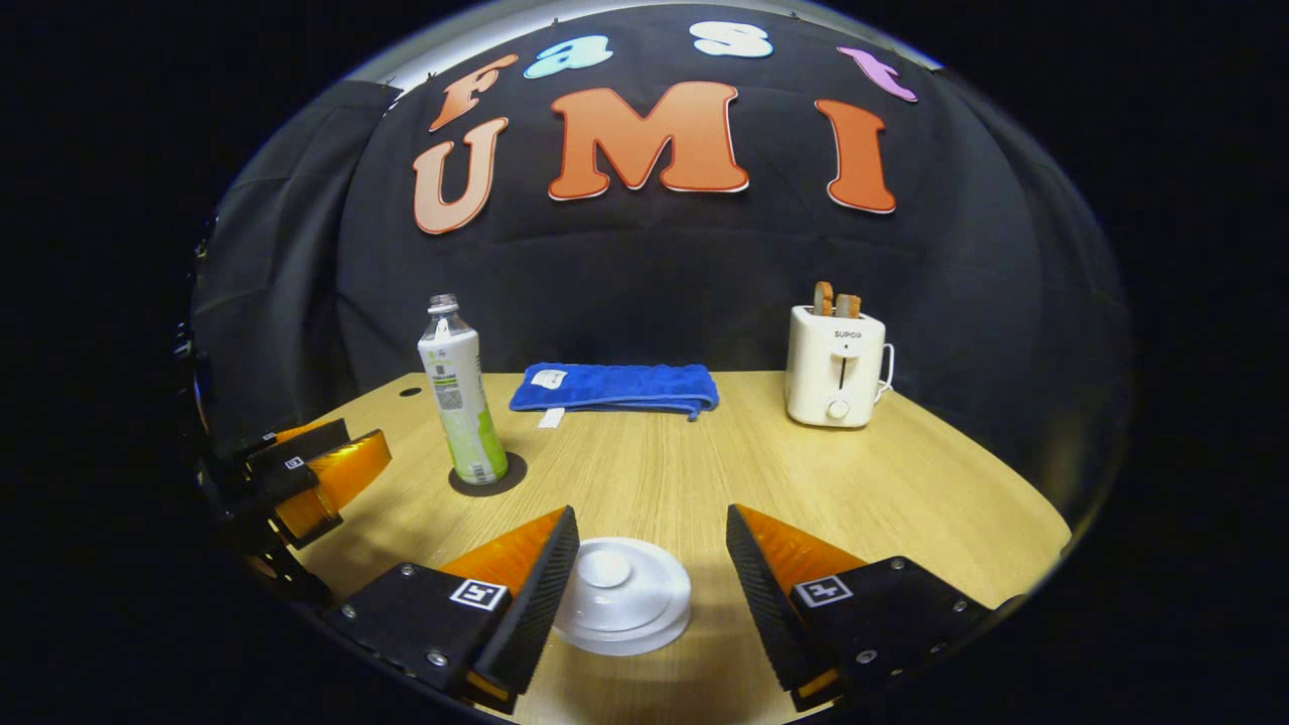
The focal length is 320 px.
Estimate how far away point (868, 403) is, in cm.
39.3
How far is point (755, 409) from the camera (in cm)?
51.6
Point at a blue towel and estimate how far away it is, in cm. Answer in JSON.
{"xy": [561, 386], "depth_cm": 58.0}
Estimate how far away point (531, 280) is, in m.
0.635
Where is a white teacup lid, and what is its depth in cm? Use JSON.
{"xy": [624, 607], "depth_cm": 11.5}
